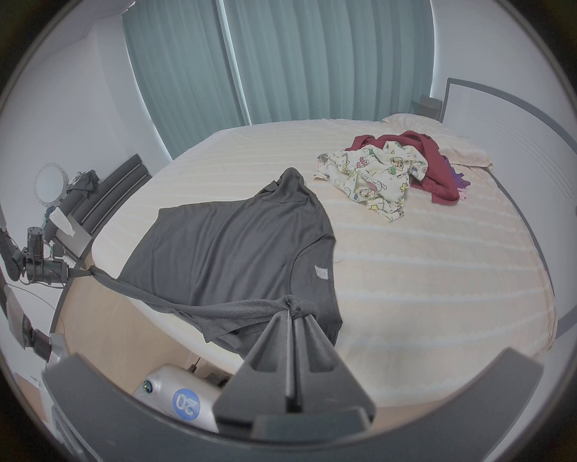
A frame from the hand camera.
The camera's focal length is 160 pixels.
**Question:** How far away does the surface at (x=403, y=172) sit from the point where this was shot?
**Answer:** 340 mm

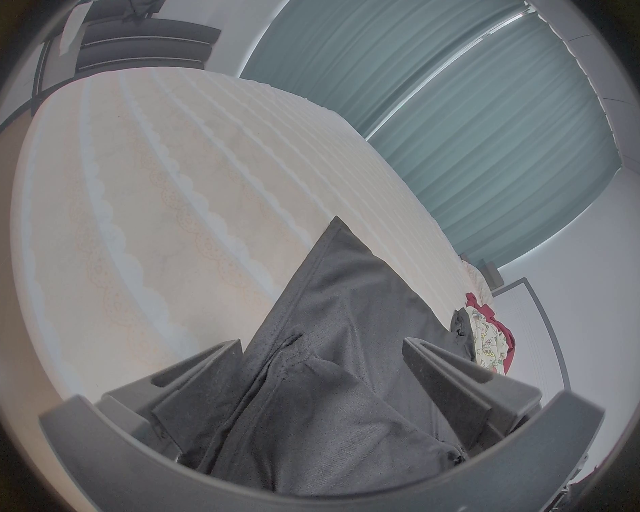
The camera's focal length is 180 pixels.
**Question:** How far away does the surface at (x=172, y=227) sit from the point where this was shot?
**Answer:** 112 mm

